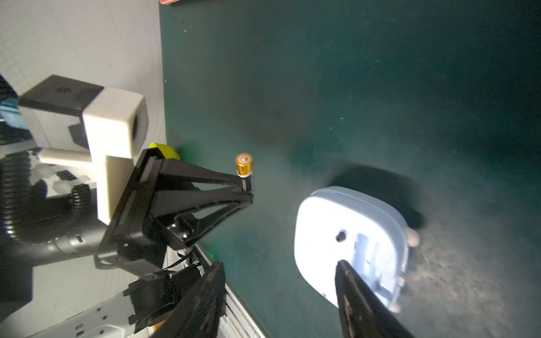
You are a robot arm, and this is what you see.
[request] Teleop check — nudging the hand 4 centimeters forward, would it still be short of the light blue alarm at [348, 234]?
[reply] yep
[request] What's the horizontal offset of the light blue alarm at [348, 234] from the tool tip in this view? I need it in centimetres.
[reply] right: 5.9
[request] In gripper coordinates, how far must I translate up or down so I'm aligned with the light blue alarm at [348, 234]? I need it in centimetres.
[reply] down: 2.6
